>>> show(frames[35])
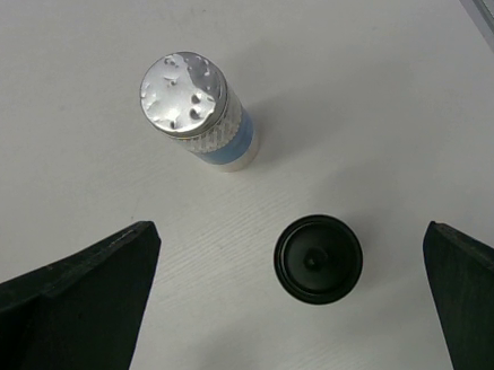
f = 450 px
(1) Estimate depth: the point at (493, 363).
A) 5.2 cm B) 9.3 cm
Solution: B)
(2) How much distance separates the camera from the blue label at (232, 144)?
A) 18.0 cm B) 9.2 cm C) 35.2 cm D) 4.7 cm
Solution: C)
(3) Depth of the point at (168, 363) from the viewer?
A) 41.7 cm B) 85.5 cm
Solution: A)
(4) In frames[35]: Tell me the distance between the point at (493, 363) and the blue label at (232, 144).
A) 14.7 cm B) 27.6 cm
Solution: B)
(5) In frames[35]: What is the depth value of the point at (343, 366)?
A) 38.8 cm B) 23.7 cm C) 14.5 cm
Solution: A)
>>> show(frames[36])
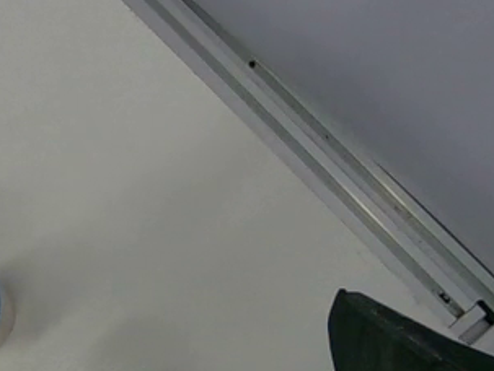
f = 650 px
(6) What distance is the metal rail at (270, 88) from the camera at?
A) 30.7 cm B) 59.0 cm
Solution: B)
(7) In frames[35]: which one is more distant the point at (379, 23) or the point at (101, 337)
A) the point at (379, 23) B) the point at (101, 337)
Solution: A)
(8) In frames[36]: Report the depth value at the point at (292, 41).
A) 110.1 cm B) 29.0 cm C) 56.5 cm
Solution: C)
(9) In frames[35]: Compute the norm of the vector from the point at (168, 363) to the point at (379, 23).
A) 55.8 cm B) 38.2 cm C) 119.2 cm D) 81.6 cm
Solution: B)
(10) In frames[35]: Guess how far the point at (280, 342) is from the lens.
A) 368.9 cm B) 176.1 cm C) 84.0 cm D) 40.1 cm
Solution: D)
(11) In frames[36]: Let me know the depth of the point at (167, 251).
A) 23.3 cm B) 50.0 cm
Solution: B)
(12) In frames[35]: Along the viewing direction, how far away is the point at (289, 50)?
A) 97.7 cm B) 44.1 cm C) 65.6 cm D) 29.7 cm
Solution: B)
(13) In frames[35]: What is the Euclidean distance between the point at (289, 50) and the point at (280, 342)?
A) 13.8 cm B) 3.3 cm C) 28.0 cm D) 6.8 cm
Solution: C)
